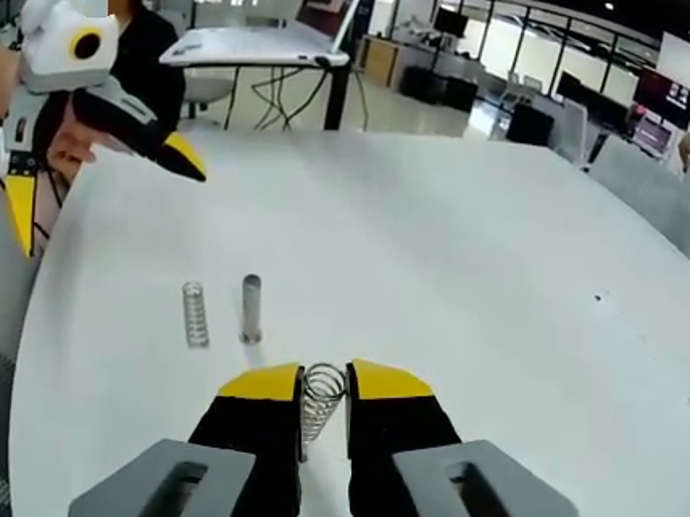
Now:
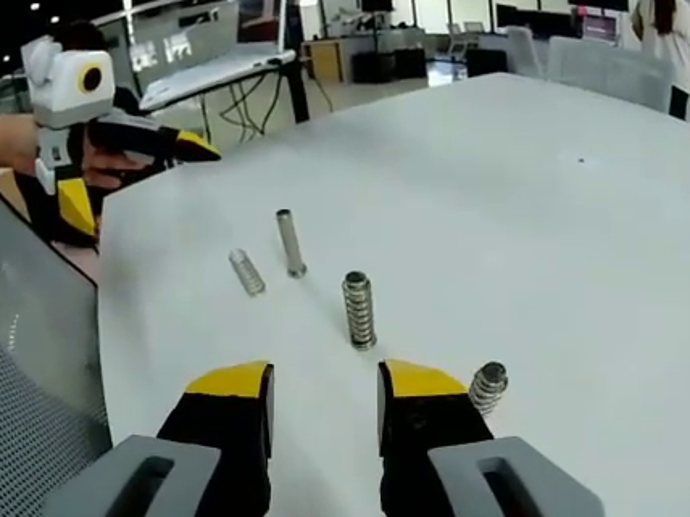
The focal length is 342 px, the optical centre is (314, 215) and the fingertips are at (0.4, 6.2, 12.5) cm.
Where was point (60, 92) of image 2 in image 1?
[46, 53]
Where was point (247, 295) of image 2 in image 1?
[187, 344]
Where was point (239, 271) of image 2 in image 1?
[187, 307]
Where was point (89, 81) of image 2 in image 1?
[83, 48]
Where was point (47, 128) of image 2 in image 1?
[25, 87]
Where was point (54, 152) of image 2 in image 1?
[19, 125]
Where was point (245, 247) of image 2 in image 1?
[204, 282]
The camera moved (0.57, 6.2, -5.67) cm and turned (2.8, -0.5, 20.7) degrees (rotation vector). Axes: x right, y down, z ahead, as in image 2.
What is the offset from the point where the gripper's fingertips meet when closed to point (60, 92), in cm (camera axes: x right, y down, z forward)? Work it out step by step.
Same point in image 1: (46, 53)
Lens distortion: too large to triangulate
Estimated depth ≈ 18.8 cm
Right of the camera ≈ -18.7 cm
Down from the camera ≈ -9.1 cm
Offset = (right, down, depth) - fingertips = (-18.7, -9.1, 18.8) - (0.4, 6.2, 12.5) = (-19.1, -15.3, 6.3) cm
If I closed now, would that point be between the fingertips? no
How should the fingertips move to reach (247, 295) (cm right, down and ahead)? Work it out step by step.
Same point in image 1: (187, 344)
Lens distortion: too large to triangulate
Estimated depth ≈ 27.3 cm
Right of the camera ≈ -5.5 cm
Down from the camera ≈ 6.6 cm
Offset = (right, down, depth) - fingertips = (-5.5, 6.6, 27.3) - (0.4, 6.2, 12.5) = (-5.9, 0.4, 14.8) cm
If I closed now, would that point be between the fingertips? no
